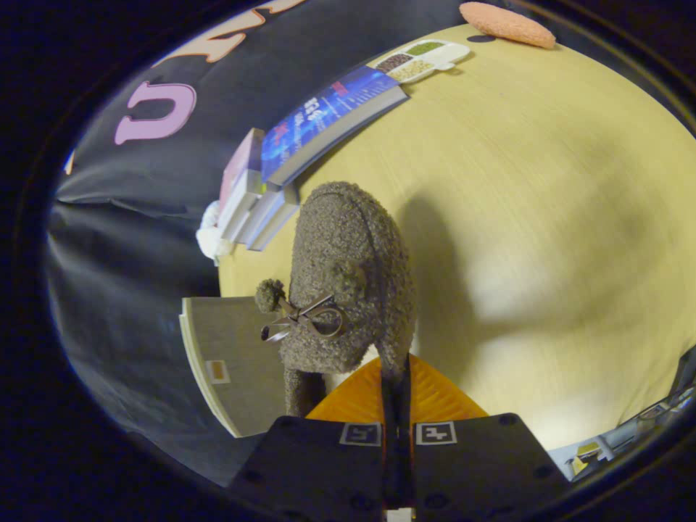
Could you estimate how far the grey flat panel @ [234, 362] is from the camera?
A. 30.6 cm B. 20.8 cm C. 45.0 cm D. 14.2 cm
A.
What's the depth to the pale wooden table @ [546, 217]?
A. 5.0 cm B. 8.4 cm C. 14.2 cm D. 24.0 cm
C.
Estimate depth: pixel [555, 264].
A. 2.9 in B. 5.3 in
B.
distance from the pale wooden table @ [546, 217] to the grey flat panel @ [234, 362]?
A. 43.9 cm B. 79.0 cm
A.
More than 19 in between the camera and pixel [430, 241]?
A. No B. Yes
A.
